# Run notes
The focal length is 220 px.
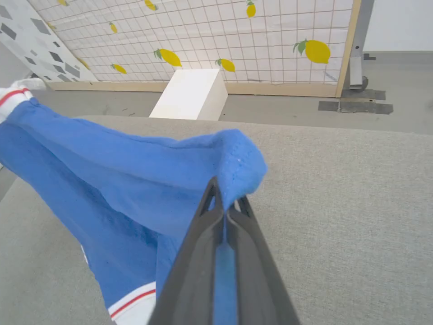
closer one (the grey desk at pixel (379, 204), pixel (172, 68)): the grey desk at pixel (379, 204)
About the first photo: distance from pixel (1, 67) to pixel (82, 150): 1820 mm
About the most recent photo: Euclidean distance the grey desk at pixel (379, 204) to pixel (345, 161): 80 mm
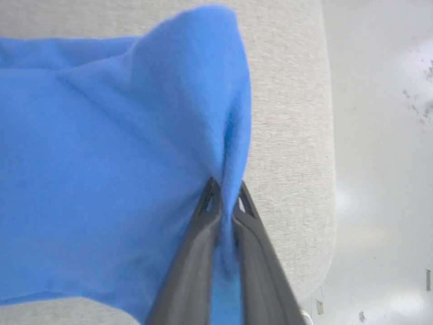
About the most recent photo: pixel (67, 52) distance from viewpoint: 135 mm
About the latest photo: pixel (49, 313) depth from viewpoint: 149 mm
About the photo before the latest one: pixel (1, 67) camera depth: 1354 mm
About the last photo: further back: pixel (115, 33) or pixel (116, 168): pixel (115, 33)
